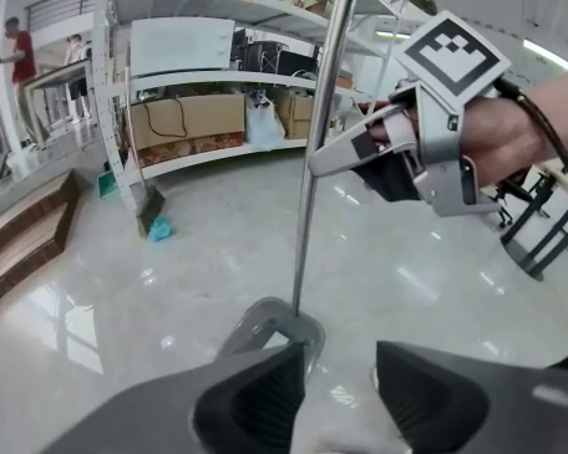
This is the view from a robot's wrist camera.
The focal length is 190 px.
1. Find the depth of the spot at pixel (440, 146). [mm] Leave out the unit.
94
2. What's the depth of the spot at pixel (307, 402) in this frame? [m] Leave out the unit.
0.35
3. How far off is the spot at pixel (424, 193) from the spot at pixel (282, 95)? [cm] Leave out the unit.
135
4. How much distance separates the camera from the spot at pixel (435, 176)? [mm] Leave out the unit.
111
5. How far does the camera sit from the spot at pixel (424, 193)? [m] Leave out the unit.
0.12
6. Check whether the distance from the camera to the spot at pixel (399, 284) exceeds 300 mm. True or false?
True.
